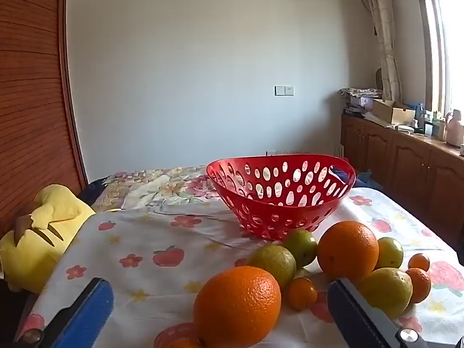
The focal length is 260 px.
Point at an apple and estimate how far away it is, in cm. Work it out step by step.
Position in the image: (171, 257)
Edge pixels: (153, 256), (184, 256)
Span in the image = 184 - 153 = 31 px
Physical span ~ 4.8 cm
Depth = focal length * physical span / span in the image = 260 * 4.8 / 31 = 40.3 cm
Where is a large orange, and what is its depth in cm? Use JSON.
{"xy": [238, 305], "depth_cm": 20.1}
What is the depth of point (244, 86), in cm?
200.8
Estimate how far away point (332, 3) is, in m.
1.635
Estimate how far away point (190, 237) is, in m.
0.422
